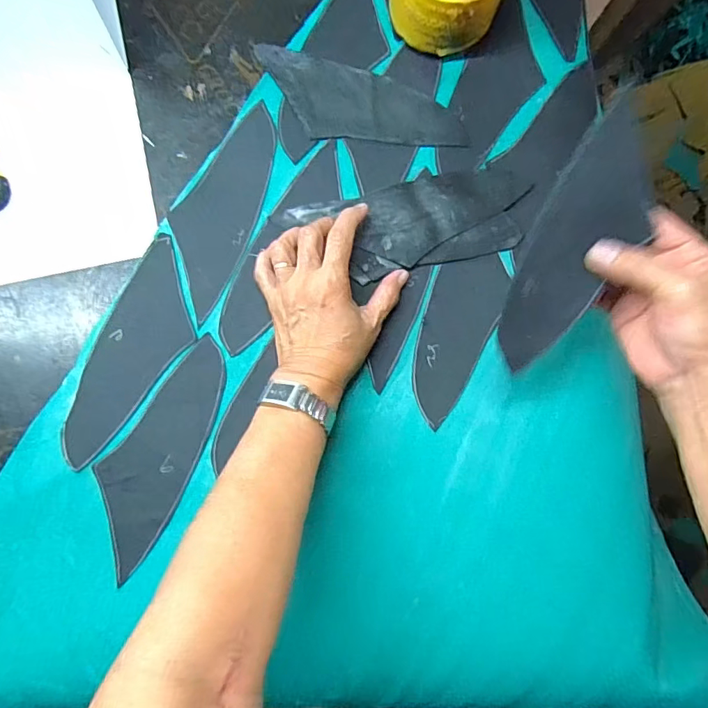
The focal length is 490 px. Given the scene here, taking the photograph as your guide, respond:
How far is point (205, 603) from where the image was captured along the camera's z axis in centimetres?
25.9

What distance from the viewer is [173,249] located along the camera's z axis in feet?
1.39

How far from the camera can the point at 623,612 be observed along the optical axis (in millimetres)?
392

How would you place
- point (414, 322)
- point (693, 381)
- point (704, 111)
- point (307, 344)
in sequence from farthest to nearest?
point (704, 111)
point (414, 322)
point (307, 344)
point (693, 381)

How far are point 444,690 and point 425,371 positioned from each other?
0.26 metres

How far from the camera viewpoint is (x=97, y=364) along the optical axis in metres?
0.42

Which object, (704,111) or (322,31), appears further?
(704,111)

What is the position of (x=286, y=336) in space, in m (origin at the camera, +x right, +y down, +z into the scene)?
(-0.055, -0.014, 0.394)

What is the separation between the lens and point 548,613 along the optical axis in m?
0.39

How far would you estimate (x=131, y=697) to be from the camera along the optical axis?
0.747 feet

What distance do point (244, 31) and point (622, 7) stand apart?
944 mm

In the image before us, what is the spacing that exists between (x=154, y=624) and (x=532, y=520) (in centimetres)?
29.3

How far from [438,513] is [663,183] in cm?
121.3

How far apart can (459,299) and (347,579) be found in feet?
0.84

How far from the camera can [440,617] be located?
39.3 centimetres

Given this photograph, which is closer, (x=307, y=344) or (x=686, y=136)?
(x=307, y=344)

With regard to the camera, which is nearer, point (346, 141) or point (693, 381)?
point (693, 381)

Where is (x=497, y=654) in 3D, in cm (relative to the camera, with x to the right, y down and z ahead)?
(11.4, 24.0, 38.9)

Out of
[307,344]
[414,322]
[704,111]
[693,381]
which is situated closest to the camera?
[693,381]

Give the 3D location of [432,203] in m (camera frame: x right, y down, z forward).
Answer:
(0.069, -0.132, 0.428)

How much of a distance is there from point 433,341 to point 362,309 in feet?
0.23

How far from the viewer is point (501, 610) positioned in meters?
0.39

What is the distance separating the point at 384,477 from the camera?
0.41m
